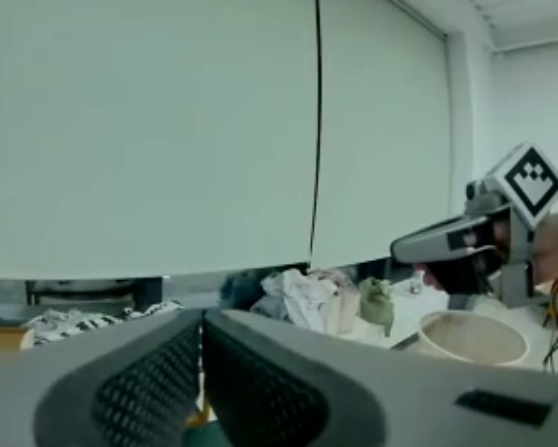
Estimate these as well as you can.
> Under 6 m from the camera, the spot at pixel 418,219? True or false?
True
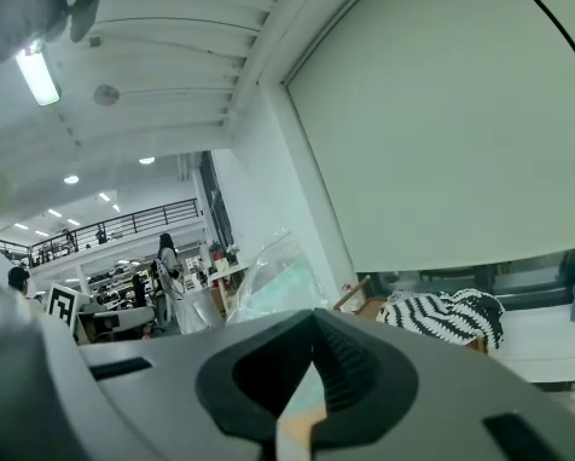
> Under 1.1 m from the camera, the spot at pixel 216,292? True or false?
False
